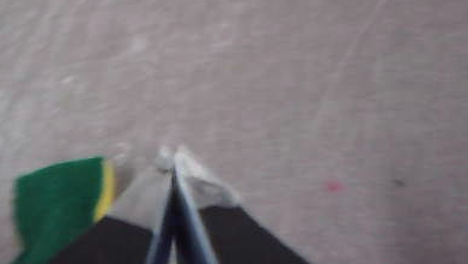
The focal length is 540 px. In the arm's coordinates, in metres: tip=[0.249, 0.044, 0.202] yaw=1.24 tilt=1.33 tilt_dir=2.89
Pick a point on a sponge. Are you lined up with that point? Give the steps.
Sponge: pixel (64, 208)
Spot straight below the gripper: below the picture
Gap right in the picture: about -0.126 m
Gap up in the picture: about 0.151 m
Picture right, in the arm's axes = (cos(yaw), sin(yaw)) = (cos(1.24), sin(1.24)) = (0.325, 0.946)
Picture up, in the arm's axes = (-sin(yaw), cos(yaw)) = (-0.946, 0.325)
Move = gap right * picture right + gap up * picture up = -0.126 * (0.325, 0.946) + 0.151 * (-0.946, 0.325) = (-0.184, -0.070) m
New position = tip + move = (0.249, 0.044) + (-0.184, -0.070) = (0.065, -0.026) m
Distance to move = sqrt((-0.184)^2 + (-0.070)^2) = 0.197 m
Lined up (within 0.02 m)? 0.197 >= 0.02, so no
